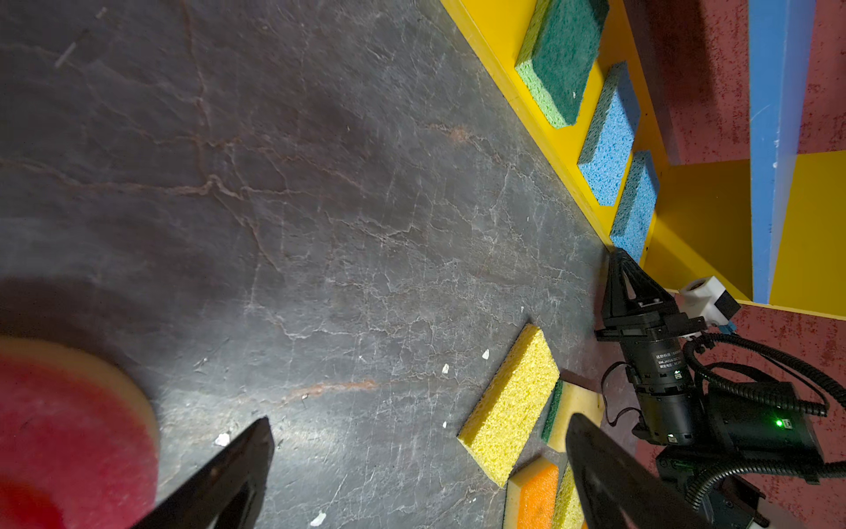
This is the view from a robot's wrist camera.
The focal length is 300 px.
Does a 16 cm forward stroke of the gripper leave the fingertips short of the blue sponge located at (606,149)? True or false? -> true
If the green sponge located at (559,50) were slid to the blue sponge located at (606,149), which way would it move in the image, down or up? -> down
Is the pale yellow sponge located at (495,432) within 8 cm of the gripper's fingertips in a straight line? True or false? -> false
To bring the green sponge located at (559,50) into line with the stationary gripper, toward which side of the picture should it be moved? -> left
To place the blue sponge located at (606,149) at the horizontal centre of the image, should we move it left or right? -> left
